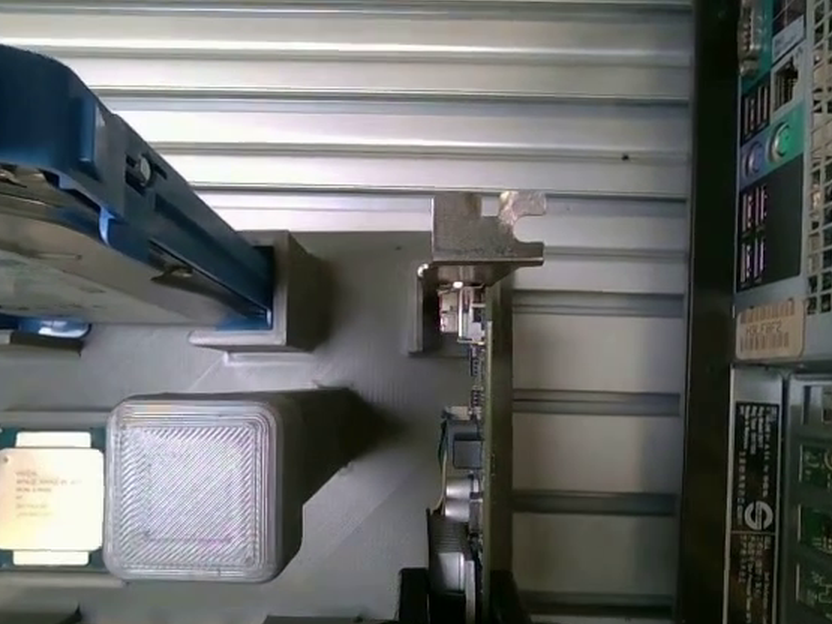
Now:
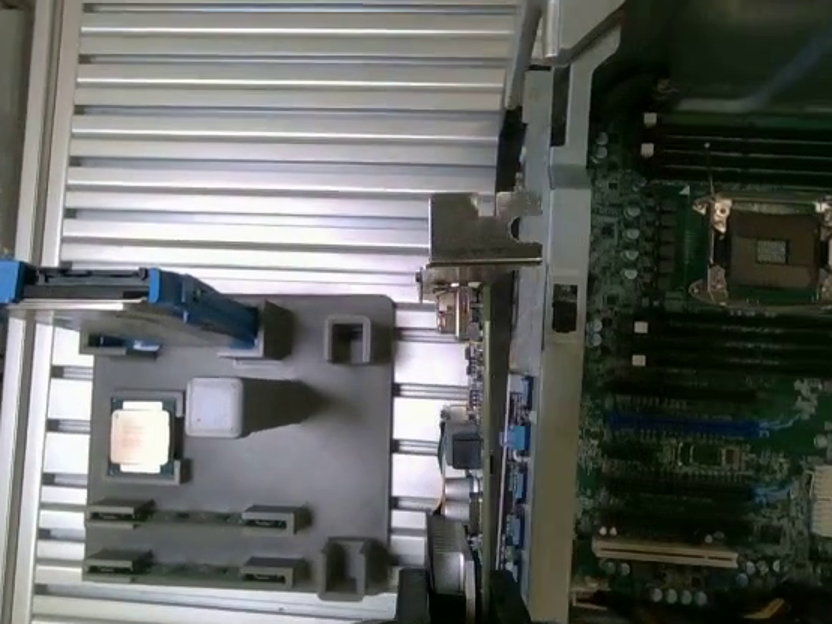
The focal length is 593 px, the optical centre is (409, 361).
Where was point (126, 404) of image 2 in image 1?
[23, 437]
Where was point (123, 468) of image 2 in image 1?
[19, 559]
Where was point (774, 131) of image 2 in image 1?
out of view
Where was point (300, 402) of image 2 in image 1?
[353, 428]
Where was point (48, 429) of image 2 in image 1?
out of view
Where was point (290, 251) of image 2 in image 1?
[325, 157]
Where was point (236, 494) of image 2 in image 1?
[236, 597]
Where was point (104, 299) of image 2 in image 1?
out of view
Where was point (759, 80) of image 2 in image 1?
out of view
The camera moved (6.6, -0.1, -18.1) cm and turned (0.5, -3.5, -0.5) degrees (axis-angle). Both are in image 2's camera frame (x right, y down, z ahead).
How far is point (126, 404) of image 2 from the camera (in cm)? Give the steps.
Same point in image 1: (23, 437)
Lens distortion: small
Corrected for the turn = (23, 437) rotated by (-0.5, 3.5, 0.5) degrees = (72, 436)
Disparity in x = 72 - 126 = -54 px
Pixels from centre = 72 - 409 = -337 px
Depth = (focal length × move right - pixels from centre × move ahead) / disparity = (593 × 6.6 - (-337) × (-18.1)) / (-54) = (3913.8 - 6099.7) / (-54) = -2185.9 / (-54) = 40.5 cm
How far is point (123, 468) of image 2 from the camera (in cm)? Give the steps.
Same point in image 1: (19, 559)
Lens distortion: small
Corrected for the turn = (19, 559) rotated by (-0.5, 3.5, 0.5) degrees = (66, 554)
Disparity in y = 554 - 468 = 86 px
Pixels from centre = 554 - 361 = 193 px
Depth = (focal length × move down - pixels from centre × move ahead) / disparity = (593 × (-0.1) - 193 × (-18.1)) / 86 = (-59.3 - (-3493.3)) / 86 = 3434 / 86 = 39.9 cm
